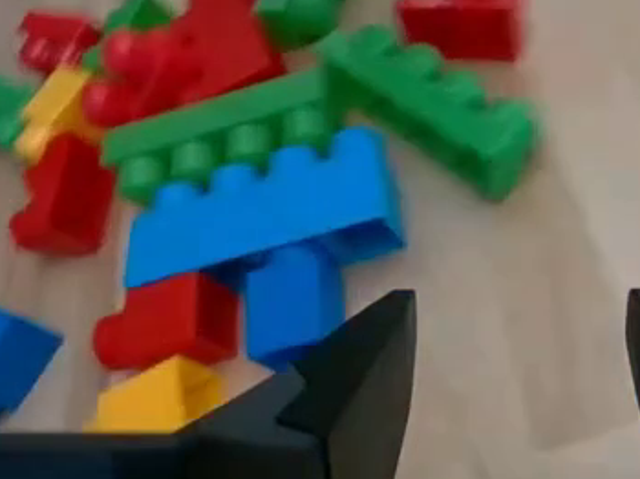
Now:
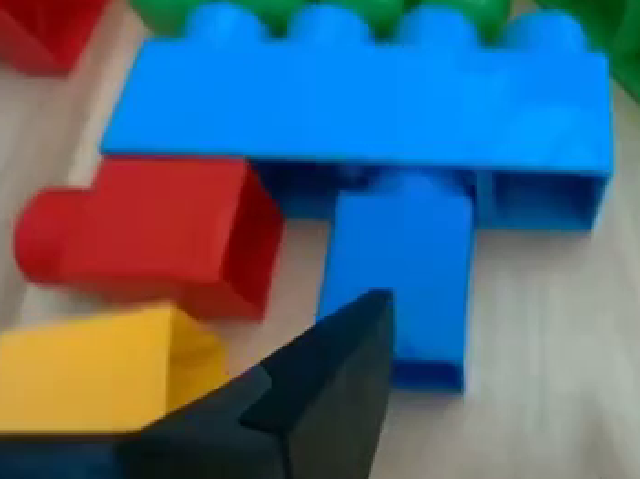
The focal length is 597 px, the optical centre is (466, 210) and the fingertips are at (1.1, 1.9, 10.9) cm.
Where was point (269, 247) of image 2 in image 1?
[231, 311]
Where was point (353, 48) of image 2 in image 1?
[246, 187]
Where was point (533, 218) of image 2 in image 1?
[374, 250]
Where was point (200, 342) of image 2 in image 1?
[202, 376]
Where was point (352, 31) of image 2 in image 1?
[244, 176]
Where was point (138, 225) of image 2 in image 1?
[151, 322]
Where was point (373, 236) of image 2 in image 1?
[273, 293]
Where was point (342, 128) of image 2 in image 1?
[246, 236]
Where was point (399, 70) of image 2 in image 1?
[271, 192]
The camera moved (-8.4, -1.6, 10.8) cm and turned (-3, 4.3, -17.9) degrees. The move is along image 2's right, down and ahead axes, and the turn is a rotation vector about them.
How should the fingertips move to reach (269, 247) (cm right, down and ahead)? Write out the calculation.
In image 1: (231, 311)
Lens distortion: small
With the camera's turn undone = (231, 311) rotated by (3, -4.3, 17.9) degrees = (164, 196)
Parallax in x = 164 - 269 = -105 px
Pixels from centre = 164 - 466 = -302 px
Depth = (focal length × move right - pixels from centre × move ahead) / parallax = (597 × (-8.4) - (-302) × 10.8) / (-105) = (-5014.8 - (-3261.6)) / (-105) = -1753.2 / (-105) = 16.7 cm
Right of the camera = (x - centre x) × depth / focal length = (269 - 466) × 16.7 / 597 = -5.5 cm
Down from the camera = (y - centre y) × depth / focal length = (247 - 210) × 16.7 / 597 = 1.0 cm
From the fingertips = (right, down, depth) - fingertips = (-5.5, 1.0, 16.7) - (1.1, 1.9, 10.9) = (-6.6, -0.9, 5.8) cm
Would closing now pinch that exact spot? no
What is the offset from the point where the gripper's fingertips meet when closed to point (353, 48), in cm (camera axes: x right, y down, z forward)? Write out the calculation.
In image 1: (246, 187)
Lens distortion: small
With the camera's turn undone = (246, 187) rotated by (3, -4.3, 17.9) degrees = (216, 79)
Parallax in x = 216 - 353 = -137 px
Pixels from centre = 216 - 466 = -250 px
Depth = (focal length × move right - pixels from centre × move ahead) / parallax = (597 × (-8.4) - (-250) × 10.8) / (-137) = (-5014.8 - (-2700)) / (-137) = -2314.8 / (-137) = 16.9 cm
Right of the camera = (x - centre x) × depth / focal length = (353 - 466) × 16.9 / 597 = -3.2 cm
Down from the camera = (y - centre y) × depth / focal length = (48 - 210) × 16.9 / 597 = -4.6 cm
From the fingertips = (right, down, depth) - fingertips = (-3.2, -4.6, 16.9) - (1.1, 1.9, 10.9) = (-4.3, -6.5, 6.0) cm
Would closing now pinch that exact spot? no
